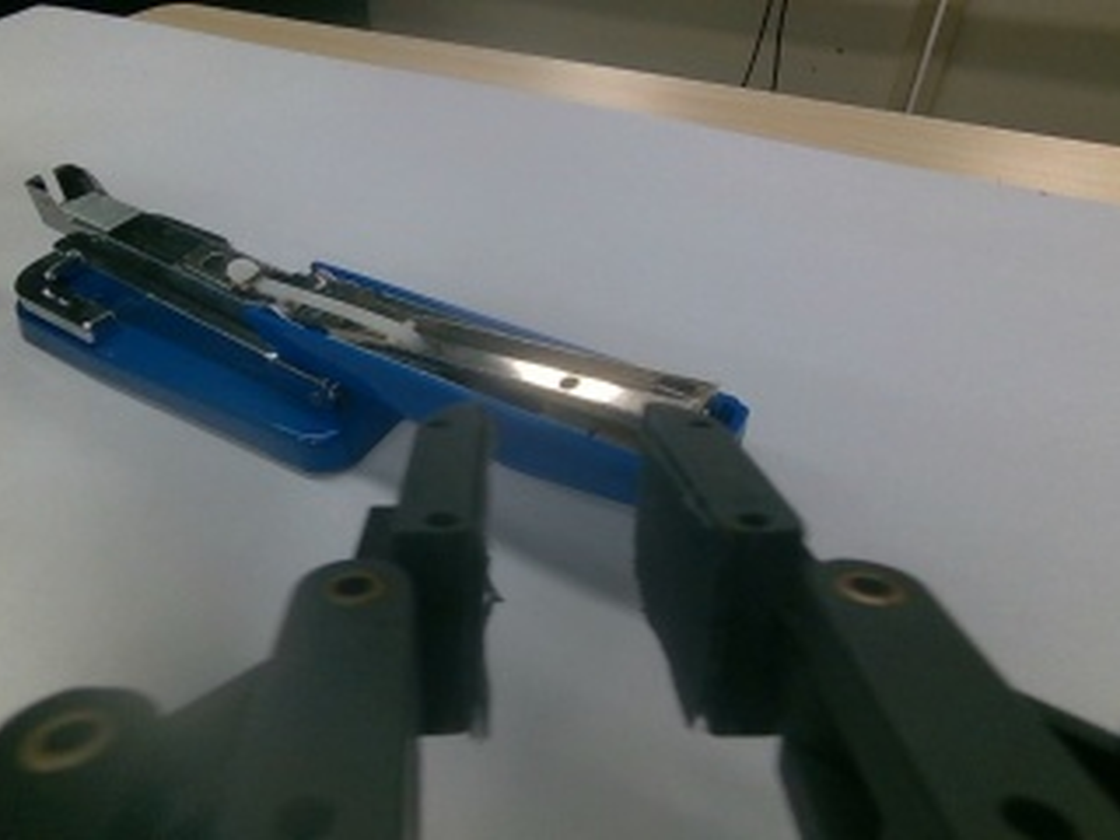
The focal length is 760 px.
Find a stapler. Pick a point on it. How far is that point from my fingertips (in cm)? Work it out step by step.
Where the fingertips would meet: at (555, 463), depth ≈ 11.2 cm
Stapler: at (309, 358), depth ≈ 17.5 cm
Ahead = object depth − fingertip depth = 17.5 − 11.2 = 6.3 cm
Right of the fingertips ≈ -5.2 cm
Down from the fingertips ≈ -2.0 cm
Distance = √(ahead² + right² + down²) = √(6.3² + (-5.2)² + (-2.0)²) = 8.4 cm
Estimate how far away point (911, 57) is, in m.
1.202
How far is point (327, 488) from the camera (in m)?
0.178
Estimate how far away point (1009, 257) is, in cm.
22.9
